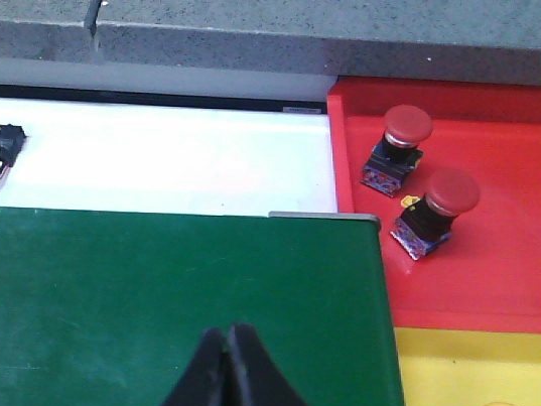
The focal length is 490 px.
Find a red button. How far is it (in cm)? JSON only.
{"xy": [409, 125], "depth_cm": 38.4}
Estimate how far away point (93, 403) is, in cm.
27.7
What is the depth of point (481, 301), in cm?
38.8
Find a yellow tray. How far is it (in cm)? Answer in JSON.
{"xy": [453, 370], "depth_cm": 36.1}
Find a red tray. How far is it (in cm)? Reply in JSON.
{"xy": [485, 281], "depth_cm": 39.7}
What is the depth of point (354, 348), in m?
0.299
